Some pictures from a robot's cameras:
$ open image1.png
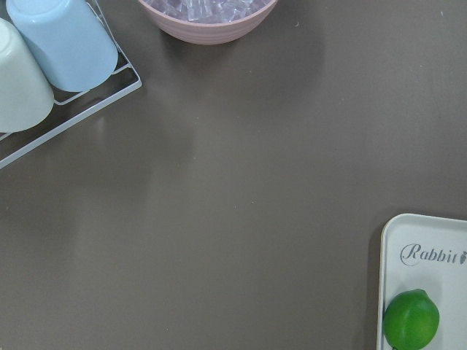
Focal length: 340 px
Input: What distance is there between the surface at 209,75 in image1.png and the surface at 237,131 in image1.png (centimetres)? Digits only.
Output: 8.2
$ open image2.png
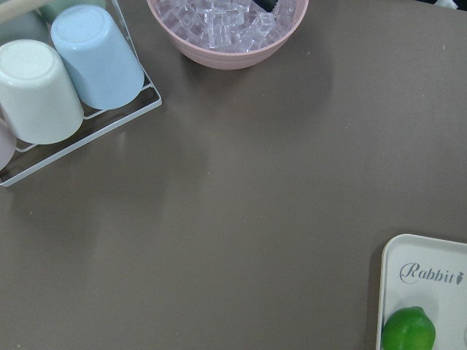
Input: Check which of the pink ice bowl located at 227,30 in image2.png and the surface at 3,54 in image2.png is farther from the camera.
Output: pink ice bowl located at 227,30 in image2.png
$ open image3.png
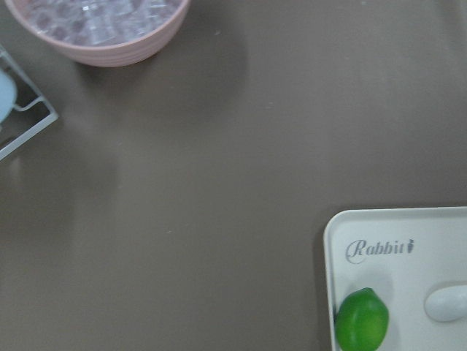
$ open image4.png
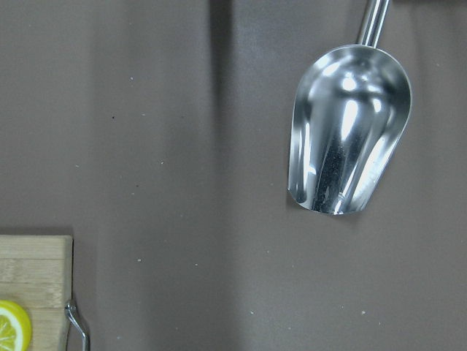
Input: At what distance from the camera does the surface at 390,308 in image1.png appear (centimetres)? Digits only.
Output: 39.2
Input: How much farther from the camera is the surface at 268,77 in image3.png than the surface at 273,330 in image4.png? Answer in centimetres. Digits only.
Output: 12.3
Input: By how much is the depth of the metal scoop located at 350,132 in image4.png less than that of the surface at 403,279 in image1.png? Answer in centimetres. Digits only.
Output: 10.5
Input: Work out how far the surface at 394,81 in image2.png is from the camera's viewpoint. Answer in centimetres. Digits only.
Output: 47.3
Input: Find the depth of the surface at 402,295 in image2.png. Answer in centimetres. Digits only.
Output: 41.8
